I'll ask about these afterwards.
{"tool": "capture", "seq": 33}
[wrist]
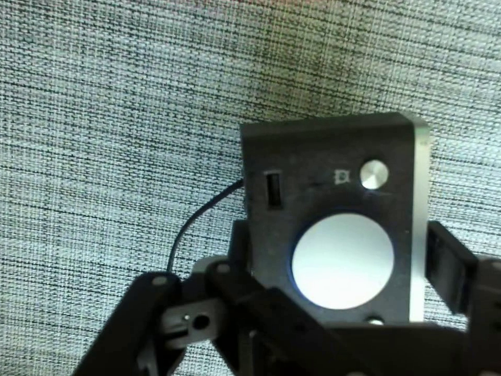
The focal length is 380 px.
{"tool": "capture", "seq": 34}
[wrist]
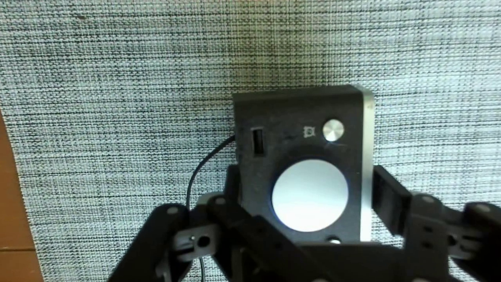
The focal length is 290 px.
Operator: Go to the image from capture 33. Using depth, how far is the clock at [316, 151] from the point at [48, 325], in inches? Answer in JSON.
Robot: {"estimate_in": 8.1}
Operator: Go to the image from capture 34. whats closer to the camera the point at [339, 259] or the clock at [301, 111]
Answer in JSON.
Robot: {"estimate": "point at [339, 259]"}
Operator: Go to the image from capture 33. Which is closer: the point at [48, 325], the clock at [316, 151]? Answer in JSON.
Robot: {"estimate": "clock at [316, 151]"}
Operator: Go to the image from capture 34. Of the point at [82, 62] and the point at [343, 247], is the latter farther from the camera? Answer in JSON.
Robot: {"estimate": false}
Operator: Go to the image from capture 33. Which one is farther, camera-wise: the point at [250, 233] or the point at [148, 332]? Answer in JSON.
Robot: {"estimate": "point at [250, 233]"}
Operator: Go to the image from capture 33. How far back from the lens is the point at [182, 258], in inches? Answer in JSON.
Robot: {"estimate_in": 8.9}
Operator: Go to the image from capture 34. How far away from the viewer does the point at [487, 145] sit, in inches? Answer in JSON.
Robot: {"estimate_in": 8.4}
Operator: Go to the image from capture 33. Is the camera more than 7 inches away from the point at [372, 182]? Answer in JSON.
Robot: {"estimate": false}
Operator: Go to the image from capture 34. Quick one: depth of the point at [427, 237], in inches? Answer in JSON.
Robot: {"estimate_in": 3.5}
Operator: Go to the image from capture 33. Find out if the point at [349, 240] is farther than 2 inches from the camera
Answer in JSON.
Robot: {"estimate": true}
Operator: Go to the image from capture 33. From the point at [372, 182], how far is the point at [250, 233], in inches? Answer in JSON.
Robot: {"estimate_in": 2.0}
